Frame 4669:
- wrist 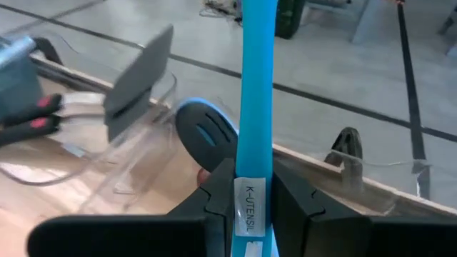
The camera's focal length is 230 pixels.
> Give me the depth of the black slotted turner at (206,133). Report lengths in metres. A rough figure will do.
0.2
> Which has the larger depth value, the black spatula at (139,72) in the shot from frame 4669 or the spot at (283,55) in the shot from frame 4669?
spot at (283,55) in the shot from frame 4669
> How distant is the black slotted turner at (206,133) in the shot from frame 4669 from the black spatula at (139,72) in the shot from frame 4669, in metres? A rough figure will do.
0.1
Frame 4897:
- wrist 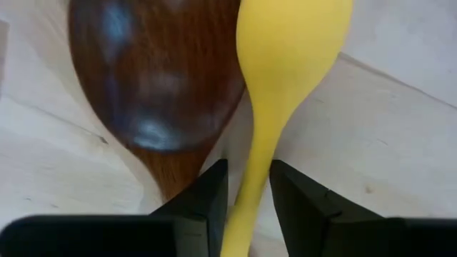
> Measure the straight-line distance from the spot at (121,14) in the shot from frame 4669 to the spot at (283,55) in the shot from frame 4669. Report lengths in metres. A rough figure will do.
2.0
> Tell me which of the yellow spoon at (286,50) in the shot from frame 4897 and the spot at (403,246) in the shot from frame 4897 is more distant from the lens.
yellow spoon at (286,50) in the shot from frame 4897
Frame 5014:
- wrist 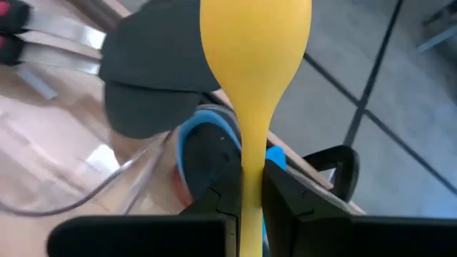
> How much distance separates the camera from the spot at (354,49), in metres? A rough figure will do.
2.0
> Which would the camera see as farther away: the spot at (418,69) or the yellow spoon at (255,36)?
spot at (418,69)
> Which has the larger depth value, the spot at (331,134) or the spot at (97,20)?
spot at (331,134)
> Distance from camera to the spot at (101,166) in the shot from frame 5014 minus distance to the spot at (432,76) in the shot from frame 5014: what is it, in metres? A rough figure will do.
-2.2
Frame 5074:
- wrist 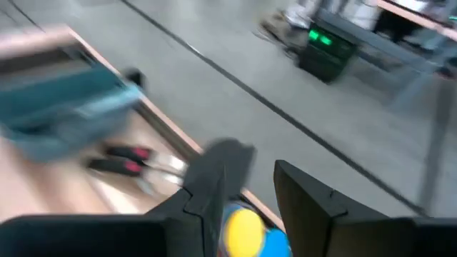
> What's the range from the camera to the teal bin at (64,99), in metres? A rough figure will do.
0.5
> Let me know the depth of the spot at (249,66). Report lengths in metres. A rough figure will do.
2.5
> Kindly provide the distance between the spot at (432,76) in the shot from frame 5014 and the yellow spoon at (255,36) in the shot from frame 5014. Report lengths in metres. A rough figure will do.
3.2
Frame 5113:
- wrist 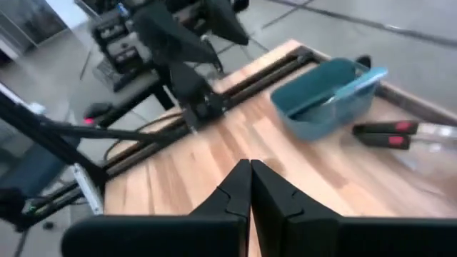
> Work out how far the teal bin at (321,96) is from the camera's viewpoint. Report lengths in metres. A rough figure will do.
0.6
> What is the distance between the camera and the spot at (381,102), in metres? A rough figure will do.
0.5
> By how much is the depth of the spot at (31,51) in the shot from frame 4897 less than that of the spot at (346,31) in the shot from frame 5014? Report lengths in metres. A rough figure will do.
2.0
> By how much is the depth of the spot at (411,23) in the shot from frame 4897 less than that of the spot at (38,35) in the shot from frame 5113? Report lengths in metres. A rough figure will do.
4.6
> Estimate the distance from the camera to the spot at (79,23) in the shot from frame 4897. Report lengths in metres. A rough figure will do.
0.1
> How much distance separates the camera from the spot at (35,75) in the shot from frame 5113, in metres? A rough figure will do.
4.1
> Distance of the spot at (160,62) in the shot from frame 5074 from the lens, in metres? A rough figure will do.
2.2
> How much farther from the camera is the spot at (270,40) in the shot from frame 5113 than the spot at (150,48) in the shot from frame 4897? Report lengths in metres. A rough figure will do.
2.7
